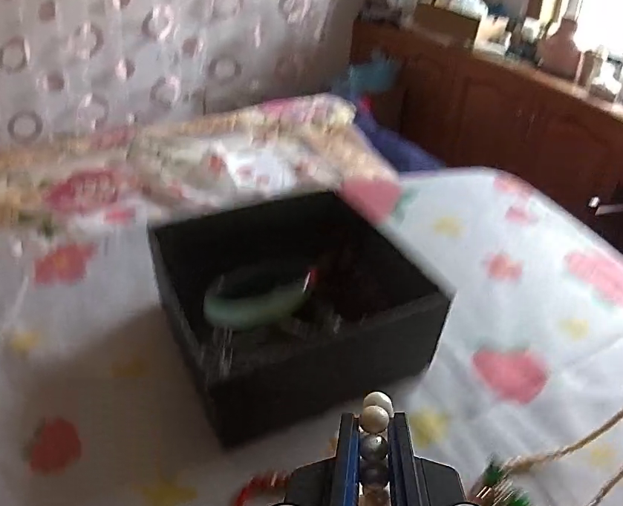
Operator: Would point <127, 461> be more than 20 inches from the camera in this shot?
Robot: No.
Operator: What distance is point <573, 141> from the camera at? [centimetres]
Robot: 123.2 centimetres, roughly.
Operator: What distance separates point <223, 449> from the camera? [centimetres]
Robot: 20.4 centimetres, roughly.
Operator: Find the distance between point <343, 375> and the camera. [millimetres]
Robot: The depth is 212 millimetres.
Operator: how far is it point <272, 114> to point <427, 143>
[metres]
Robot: They're about 0.786 metres apart.
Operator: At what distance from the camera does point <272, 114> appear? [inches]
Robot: 53.1 inches, roughly.
